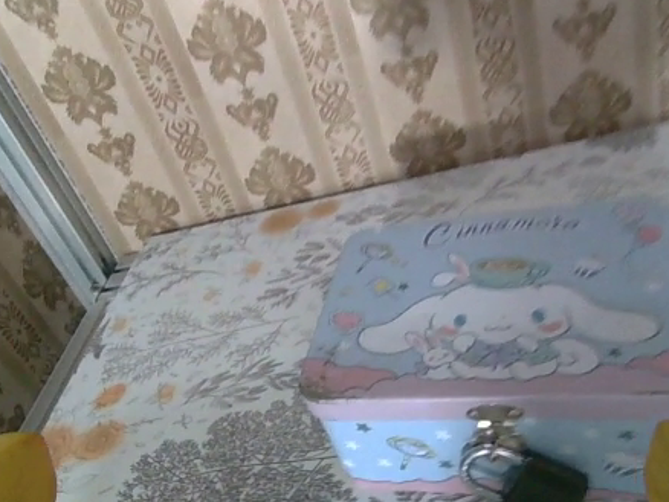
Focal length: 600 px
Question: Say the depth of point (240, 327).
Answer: 44.2 cm

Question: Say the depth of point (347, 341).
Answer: 28.8 cm

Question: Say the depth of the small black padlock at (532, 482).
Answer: 25.0 cm

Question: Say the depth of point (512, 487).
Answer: 25.3 cm

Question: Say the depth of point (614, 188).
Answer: 44.5 cm

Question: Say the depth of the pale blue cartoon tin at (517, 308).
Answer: 27.2 cm

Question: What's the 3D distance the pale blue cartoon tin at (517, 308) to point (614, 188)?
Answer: 22.8 cm

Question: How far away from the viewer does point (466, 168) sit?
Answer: 52.9 cm

